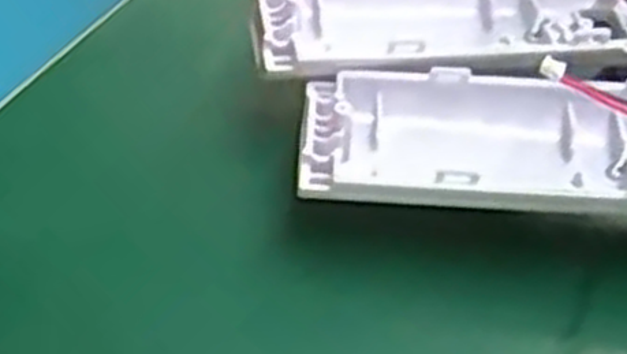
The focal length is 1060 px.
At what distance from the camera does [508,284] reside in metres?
0.266

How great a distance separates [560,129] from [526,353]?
58mm

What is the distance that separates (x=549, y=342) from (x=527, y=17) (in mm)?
97

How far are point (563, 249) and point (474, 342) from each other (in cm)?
3.3

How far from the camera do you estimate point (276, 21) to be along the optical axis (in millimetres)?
279

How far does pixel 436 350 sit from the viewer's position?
10.88 inches

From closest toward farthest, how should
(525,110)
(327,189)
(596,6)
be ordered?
(327,189) < (525,110) < (596,6)

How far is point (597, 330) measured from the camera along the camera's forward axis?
0.260 meters

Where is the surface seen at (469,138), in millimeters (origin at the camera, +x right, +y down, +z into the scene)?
(41, -10, 281)

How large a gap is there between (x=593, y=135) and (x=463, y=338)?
61 mm

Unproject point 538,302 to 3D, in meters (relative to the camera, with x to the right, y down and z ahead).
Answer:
(0.056, 0.031, 0.264)

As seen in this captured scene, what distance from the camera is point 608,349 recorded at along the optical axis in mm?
259

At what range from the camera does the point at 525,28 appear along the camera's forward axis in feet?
1.004

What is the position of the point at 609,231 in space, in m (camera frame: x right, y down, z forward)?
(0.081, 0.015, 0.289)

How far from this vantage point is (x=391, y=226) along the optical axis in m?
0.266

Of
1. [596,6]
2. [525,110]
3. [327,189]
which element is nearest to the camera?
[327,189]

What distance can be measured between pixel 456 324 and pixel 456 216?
3.0cm

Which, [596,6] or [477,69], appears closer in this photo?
[477,69]

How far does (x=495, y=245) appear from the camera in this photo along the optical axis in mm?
266

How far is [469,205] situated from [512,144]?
0.032 meters

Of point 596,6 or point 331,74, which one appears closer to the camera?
point 331,74

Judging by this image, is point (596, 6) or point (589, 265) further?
point (596, 6)

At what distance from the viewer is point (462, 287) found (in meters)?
0.270
